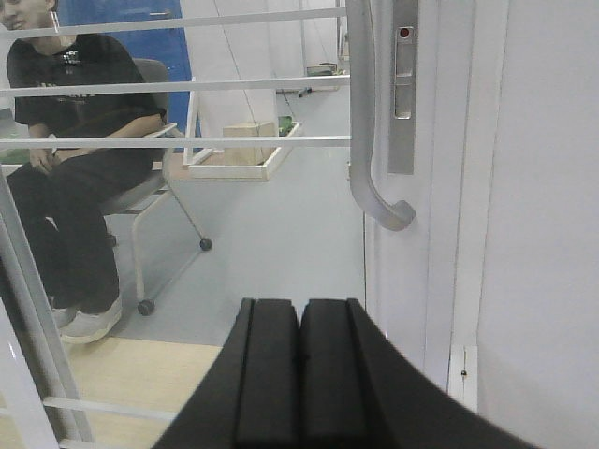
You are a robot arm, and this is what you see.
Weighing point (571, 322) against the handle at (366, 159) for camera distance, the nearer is the handle at (366, 159).
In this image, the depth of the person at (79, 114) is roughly 57.5 cm.
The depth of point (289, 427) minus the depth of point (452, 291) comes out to -48.7 cm.
